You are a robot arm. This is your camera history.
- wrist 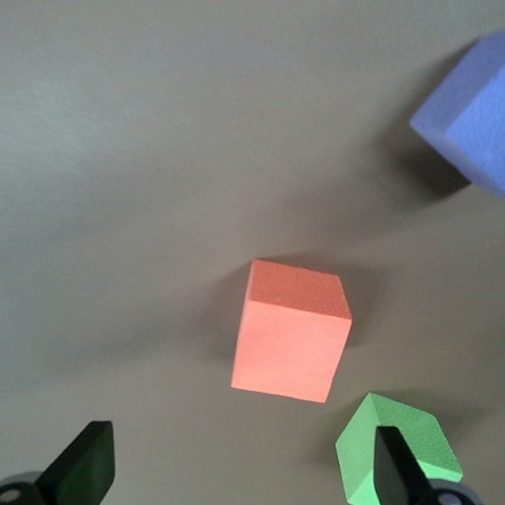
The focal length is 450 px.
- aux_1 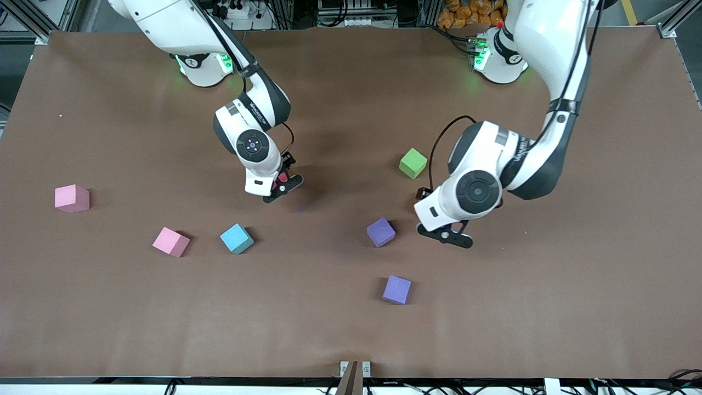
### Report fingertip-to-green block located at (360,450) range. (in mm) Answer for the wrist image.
189 millimetres

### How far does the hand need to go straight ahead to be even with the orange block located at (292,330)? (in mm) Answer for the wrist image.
92 millimetres

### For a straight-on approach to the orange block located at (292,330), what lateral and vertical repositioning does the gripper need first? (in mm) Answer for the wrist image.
21 millimetres to the right and 25 millimetres up

